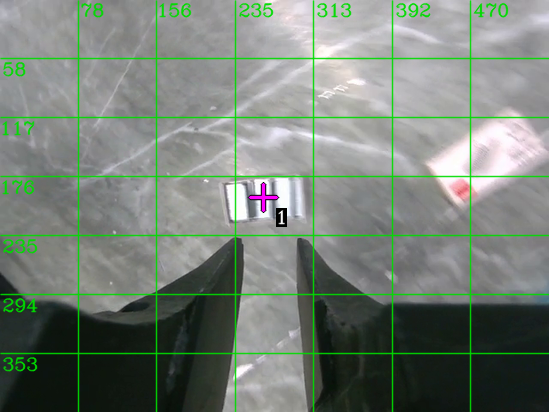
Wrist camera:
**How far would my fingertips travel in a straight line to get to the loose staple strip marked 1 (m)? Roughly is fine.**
0.09

